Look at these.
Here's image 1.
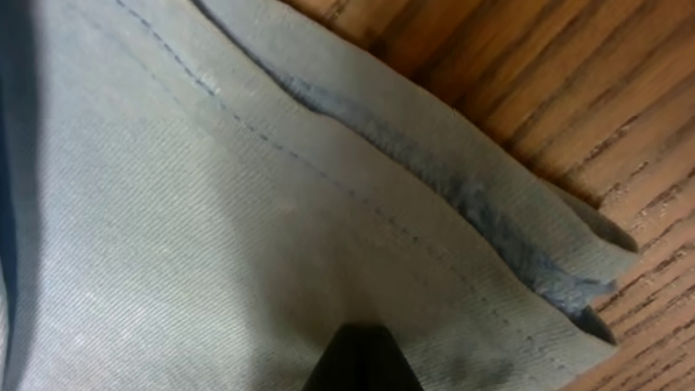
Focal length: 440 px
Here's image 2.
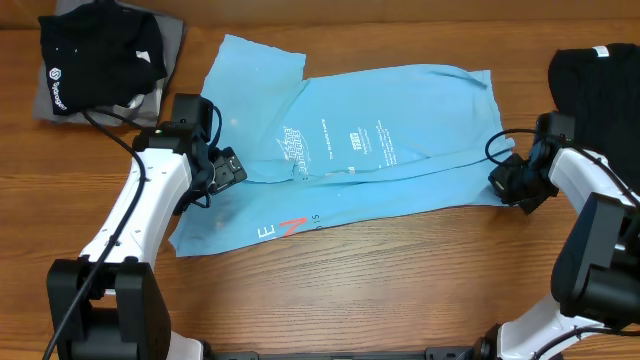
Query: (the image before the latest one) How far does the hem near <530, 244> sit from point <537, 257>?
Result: 0.003 m
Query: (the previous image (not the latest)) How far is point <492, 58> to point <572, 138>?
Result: 0.020 m
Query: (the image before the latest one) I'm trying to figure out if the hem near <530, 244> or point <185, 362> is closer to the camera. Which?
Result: The hem near <530, 244>
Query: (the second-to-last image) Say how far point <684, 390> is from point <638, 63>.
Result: 0.068 m
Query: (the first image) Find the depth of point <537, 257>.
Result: 0.079 m
